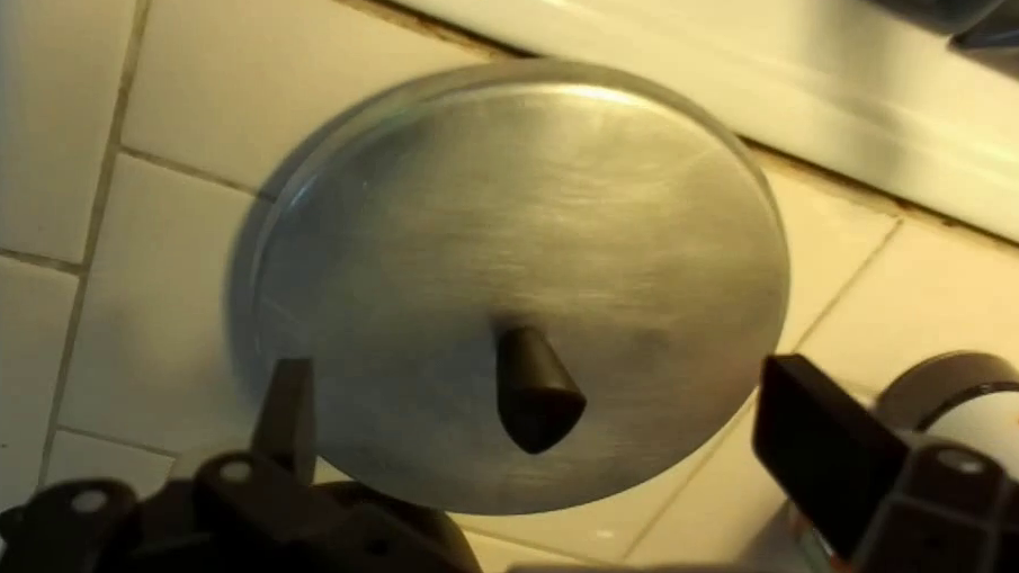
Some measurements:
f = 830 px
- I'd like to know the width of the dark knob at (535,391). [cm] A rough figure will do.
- 2 cm
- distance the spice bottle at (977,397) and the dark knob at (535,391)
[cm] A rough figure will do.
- 16 cm
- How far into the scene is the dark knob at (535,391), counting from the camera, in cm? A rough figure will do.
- 20 cm
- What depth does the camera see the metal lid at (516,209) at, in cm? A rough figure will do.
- 21 cm
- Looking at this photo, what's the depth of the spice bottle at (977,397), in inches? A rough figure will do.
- 10 in
